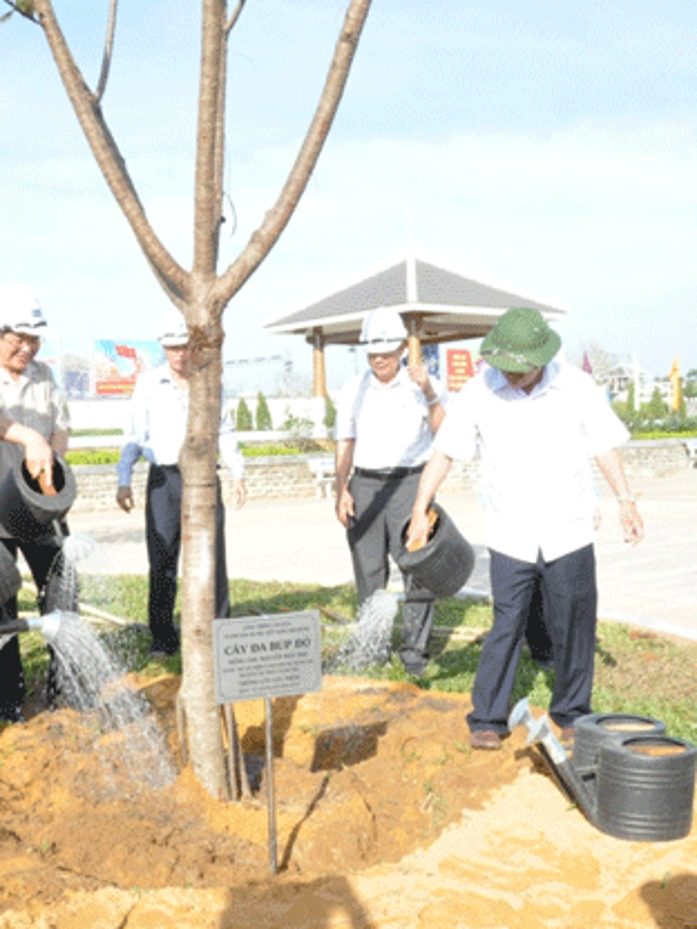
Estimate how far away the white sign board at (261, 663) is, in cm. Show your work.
Endpoints: (213, 658), (321, 658)
Actual size ≈ 33.6 cm
Size in the image = 321 - 213 = 108 px
Focal length ≈ 1030 px
Distance = focal length * actual size / size in the image = 1030 * 33.6 / 108 = 320.4 cm
